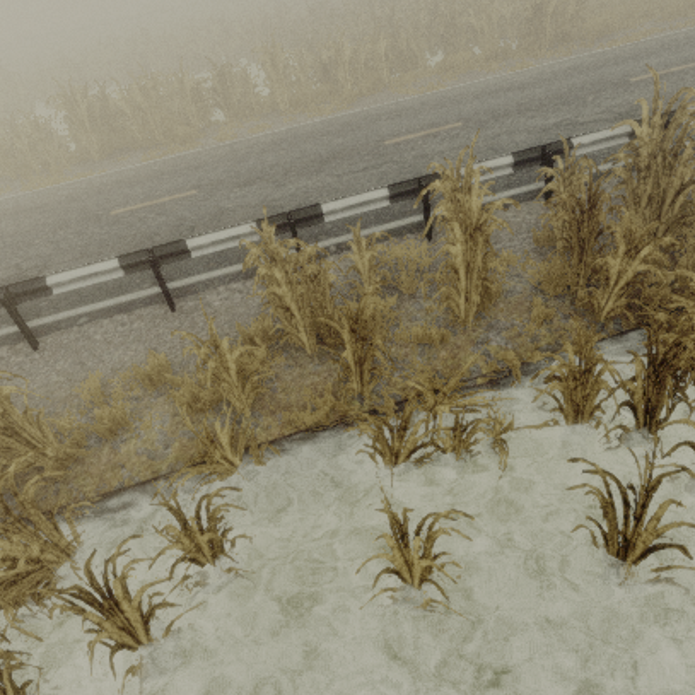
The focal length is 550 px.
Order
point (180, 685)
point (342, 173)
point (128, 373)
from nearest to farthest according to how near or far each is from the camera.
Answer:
point (180, 685) < point (128, 373) < point (342, 173)

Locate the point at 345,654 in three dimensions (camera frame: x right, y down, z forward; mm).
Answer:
(-7, 2625, 4608)

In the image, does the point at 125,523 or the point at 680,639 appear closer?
the point at 680,639

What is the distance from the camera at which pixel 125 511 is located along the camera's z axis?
5779 mm

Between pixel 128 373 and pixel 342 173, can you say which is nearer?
pixel 128 373

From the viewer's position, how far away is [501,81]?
47.3ft

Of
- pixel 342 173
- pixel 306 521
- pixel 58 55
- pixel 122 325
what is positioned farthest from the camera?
pixel 58 55

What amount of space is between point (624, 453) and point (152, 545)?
5046 millimetres

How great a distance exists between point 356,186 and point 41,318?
569cm

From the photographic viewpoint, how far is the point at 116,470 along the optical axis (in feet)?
19.4

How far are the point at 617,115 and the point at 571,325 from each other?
21.9ft

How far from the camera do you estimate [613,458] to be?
567cm

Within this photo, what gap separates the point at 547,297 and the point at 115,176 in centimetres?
1116

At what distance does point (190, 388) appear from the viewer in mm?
6202

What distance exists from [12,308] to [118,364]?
1.78m

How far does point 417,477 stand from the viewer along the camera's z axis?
585 centimetres

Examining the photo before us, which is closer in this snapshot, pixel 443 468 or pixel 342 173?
pixel 443 468

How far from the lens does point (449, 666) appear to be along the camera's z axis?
172 inches

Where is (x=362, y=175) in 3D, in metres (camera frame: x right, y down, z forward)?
(0.31, -3.30, 10.55)

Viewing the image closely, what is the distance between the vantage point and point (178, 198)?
11.2 meters

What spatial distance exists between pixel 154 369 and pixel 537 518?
4.63 metres

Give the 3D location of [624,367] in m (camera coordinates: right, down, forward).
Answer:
(3.22, 0.24, 6.23)

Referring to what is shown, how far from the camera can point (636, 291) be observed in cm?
663
